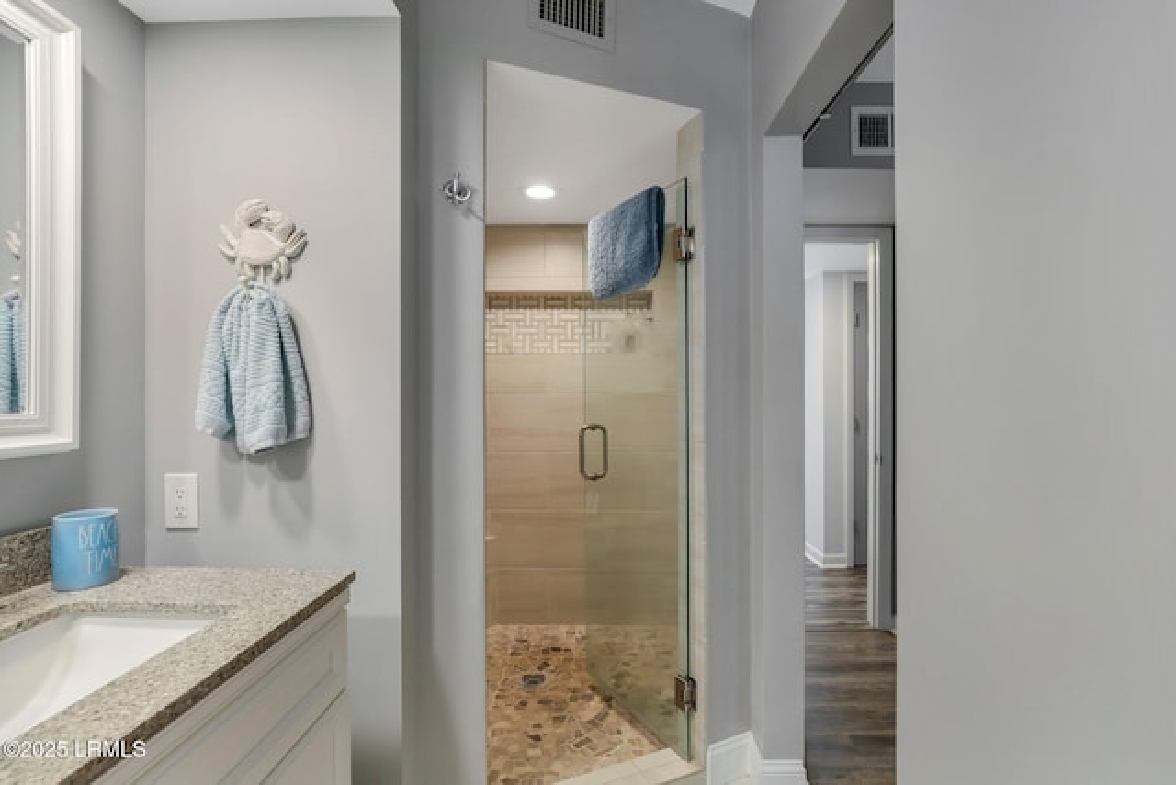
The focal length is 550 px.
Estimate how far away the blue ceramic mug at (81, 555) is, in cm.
106.2
